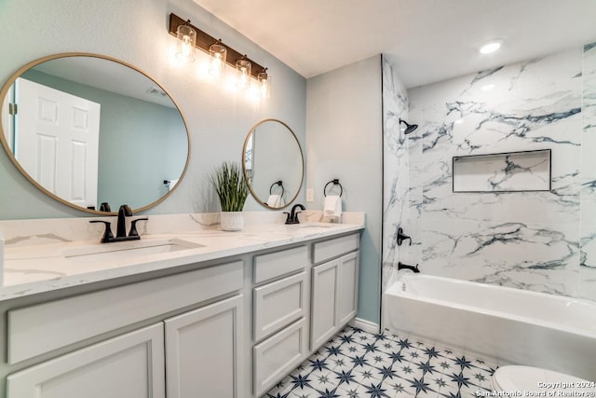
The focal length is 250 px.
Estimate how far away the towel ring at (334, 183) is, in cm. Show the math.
Endpoints: (323, 190), (343, 190)
Physical span: about 18.6 cm
Apparent span = 343 - 323 = 20 px
Depth = focal length * physical span / apparent span = 250 * 18.6 / 20 = 232.5 cm
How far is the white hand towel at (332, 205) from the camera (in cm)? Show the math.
Endpoints: (332, 195), (332, 216)
Physical span: about 18.4 cm
Apparent span = 216 - 195 = 21 px
Depth = focal length * physical span / apparent span = 250 * 18.4 / 21 = 219.0 cm
